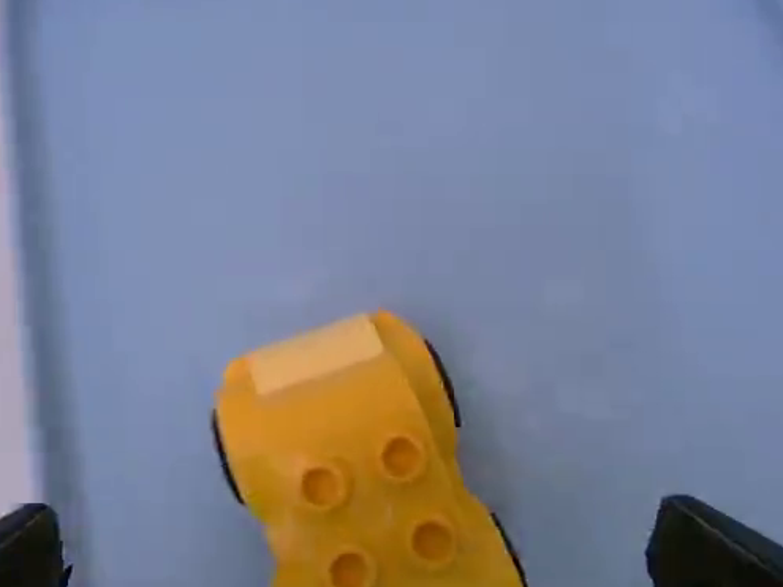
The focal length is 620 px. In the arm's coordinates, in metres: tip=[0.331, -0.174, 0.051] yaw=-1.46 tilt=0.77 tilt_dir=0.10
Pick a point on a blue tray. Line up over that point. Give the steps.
Blue tray: at (163, 222)
Where the gripper would land: (358, 531)
Error right in the picture ≈ -0.063 m
Error up in the picture ≈ 0.095 m
Picture right, in the arm's axes = (cos(yaw), sin(yaw)) = (cos(-1.46), sin(-1.46)) = (0.111, -0.994)
Picture up, in the arm's axes = (-sin(yaw), cos(yaw)) = (0.994, 0.111)
Move = error right × picture right + error up × picture up = -0.063 × (0.111, -0.994) + 0.095 × (0.994, 0.111) = (0.087, 0.073) m
Goal = tip + move = (0.331, -0.174) + (0.087, 0.073) = (0.418, -0.101) m
Length of the move = √(0.087² + 0.073²) = 0.114 m
Lined up before moving (within 0.02 m)? 0.114 ≥ 0.02, so no
